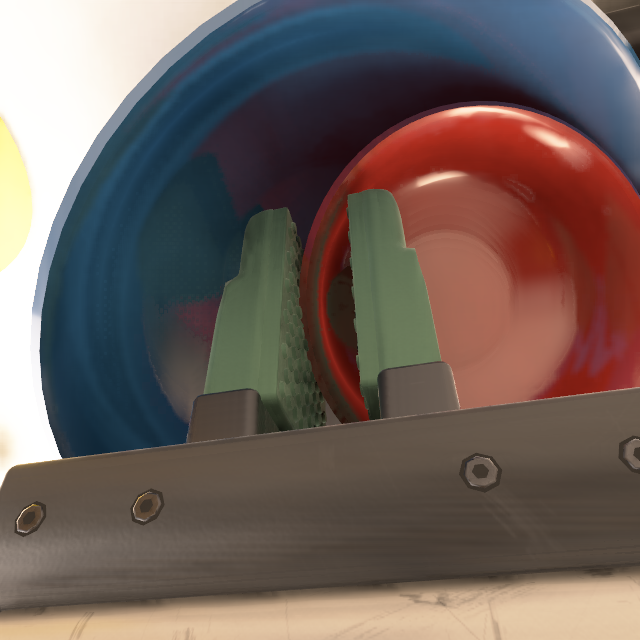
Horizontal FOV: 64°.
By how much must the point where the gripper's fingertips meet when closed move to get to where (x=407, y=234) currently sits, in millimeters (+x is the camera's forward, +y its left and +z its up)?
(13, -21, 8)

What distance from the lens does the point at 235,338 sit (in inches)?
3.65

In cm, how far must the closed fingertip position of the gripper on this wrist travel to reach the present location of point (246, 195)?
2.9

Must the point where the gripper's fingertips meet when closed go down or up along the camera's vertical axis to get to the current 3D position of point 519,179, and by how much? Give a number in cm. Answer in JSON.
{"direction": "up", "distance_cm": 2.3}

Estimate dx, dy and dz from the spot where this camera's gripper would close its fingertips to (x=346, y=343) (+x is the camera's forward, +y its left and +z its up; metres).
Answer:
(0.006, -0.003, -0.022)

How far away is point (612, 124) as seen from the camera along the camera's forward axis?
0.117 meters

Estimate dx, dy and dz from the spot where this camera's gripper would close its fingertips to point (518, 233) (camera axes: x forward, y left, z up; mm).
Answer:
(16, -53, 9)

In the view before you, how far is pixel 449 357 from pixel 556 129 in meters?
0.064

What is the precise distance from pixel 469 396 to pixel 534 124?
0.073 m

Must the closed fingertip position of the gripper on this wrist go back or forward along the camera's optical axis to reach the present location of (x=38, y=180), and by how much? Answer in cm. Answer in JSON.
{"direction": "forward", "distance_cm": 2.6}

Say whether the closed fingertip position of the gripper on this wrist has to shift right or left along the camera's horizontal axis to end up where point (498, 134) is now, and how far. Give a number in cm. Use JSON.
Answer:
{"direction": "right", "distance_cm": 4.0}

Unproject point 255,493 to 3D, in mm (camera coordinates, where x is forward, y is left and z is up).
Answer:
(65, 8, -22)

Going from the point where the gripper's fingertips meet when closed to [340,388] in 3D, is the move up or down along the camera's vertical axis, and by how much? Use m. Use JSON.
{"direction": "down", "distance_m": 0.032}

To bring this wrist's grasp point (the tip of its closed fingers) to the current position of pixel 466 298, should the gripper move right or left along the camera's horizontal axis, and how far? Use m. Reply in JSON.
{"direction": "right", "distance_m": 0.039}

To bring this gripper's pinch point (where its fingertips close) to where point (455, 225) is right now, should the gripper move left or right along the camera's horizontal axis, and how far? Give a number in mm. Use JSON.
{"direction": "right", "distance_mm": 35}

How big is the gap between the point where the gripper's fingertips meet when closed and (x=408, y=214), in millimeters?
27

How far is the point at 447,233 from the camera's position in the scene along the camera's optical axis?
0.146 meters

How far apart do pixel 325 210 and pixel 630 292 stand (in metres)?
0.083

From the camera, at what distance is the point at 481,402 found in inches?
5.68

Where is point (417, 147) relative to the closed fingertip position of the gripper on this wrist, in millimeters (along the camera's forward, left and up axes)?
(-6, -20, 27)
